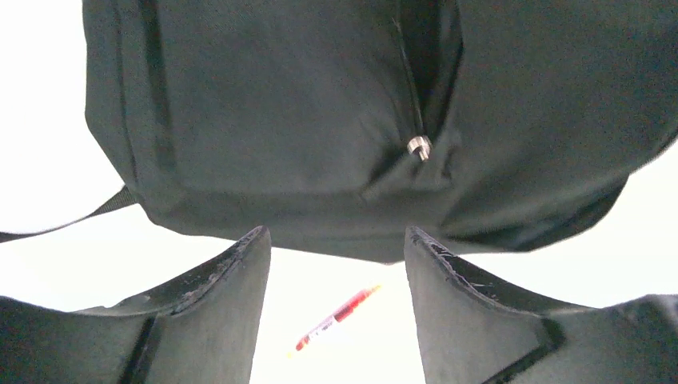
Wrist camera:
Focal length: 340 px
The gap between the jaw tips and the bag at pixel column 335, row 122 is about 80 mm.
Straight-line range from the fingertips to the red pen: 206 mm.
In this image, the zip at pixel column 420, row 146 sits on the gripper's right.
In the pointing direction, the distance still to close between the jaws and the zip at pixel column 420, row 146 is 70 mm.
